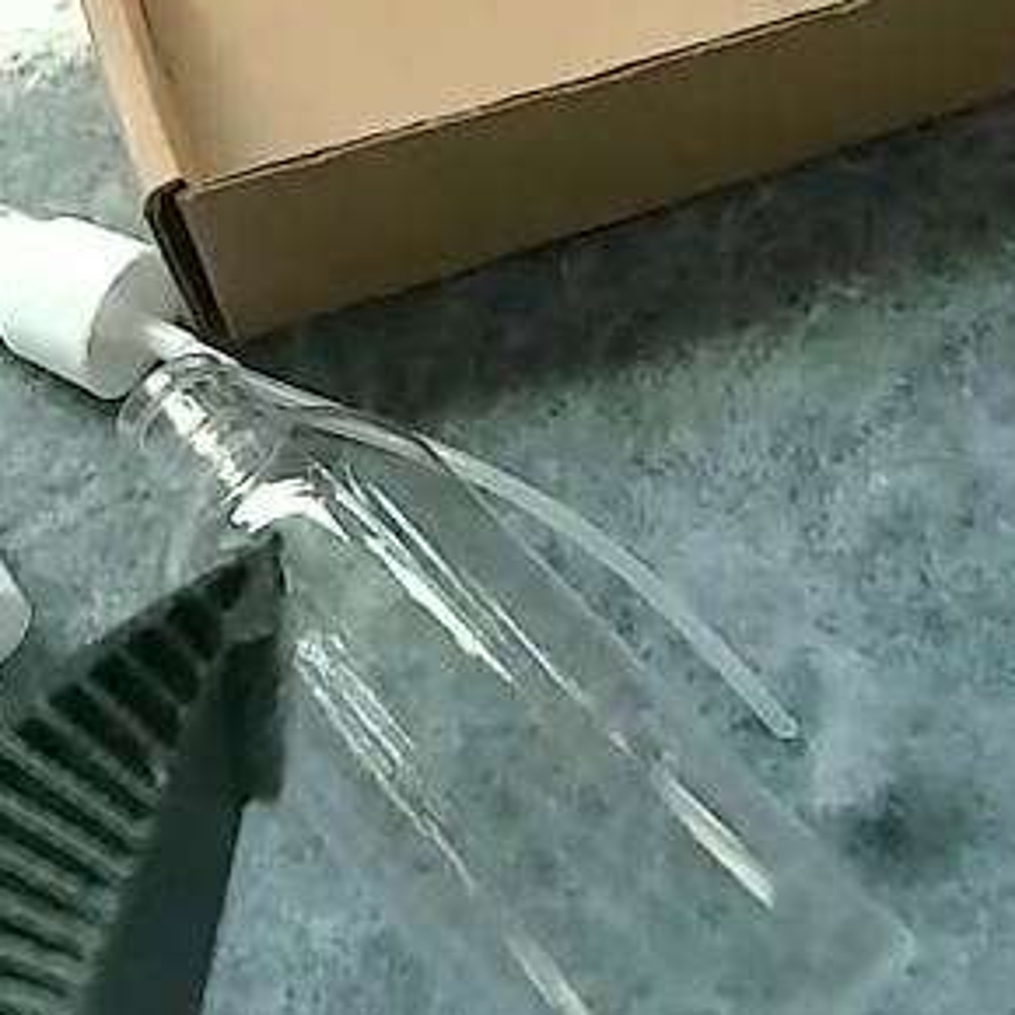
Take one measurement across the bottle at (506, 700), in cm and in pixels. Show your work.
Real size ~ 4.5 cm
Edge pixels: (343, 848), (598, 618)
Apparent size = sqrt((598 - 343)**2 + (848 - 618)**2) = 343 px
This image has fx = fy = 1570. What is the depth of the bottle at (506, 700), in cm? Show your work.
Depth = focal length * real size / apparent size = 1570 * 4.5 / 343 = 20.6 cm
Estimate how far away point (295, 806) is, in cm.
20.5
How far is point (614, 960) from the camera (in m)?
0.19
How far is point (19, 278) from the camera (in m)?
0.23
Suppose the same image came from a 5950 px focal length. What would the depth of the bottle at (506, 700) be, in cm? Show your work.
Depth = focal length * real size / apparent size = 5950 * 4.5 / 343 = 78.1 cm
